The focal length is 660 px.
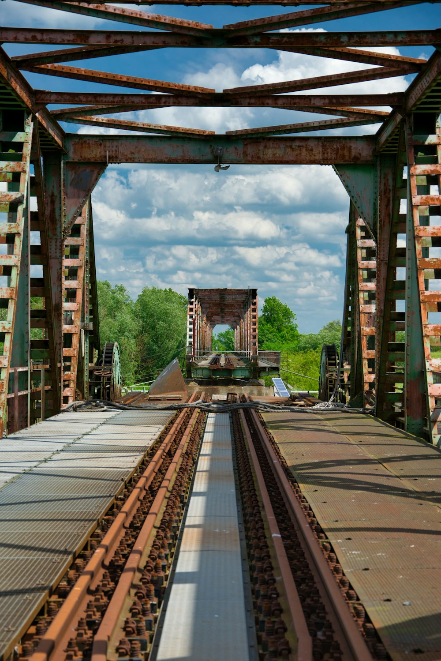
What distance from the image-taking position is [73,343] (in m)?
15.0

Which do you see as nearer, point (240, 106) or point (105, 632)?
point (105, 632)

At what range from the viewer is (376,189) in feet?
50.4

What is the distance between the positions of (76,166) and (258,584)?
12.8 metres

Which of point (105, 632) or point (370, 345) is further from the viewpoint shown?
point (370, 345)

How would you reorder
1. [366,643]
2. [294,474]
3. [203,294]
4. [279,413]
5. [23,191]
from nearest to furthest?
[366,643] → [294,474] → [23,191] → [279,413] → [203,294]

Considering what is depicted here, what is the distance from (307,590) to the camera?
4379 mm

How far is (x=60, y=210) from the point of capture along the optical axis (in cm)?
1509

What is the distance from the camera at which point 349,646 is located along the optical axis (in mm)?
3592

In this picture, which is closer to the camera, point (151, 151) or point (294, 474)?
point (294, 474)

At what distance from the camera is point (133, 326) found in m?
75.8

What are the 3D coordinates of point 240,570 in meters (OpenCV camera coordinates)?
(0.15, 1.85, 5.04)

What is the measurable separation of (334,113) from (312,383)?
2577 inches

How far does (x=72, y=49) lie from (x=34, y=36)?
3.53ft

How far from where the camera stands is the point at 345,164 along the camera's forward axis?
15.5 m

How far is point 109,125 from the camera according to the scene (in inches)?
592

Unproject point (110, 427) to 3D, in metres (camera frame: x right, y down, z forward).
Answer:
(-1.95, 1.73, 11.64)

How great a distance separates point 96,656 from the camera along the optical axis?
3.46 metres

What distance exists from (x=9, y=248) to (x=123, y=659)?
30.7 feet

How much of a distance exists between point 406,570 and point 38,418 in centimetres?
1028

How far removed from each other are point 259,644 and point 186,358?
957 inches

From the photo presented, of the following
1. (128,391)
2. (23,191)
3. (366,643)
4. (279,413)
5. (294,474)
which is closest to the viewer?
(366,643)

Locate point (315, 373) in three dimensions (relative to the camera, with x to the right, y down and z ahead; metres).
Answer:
(11.43, 5.12, 78.81)
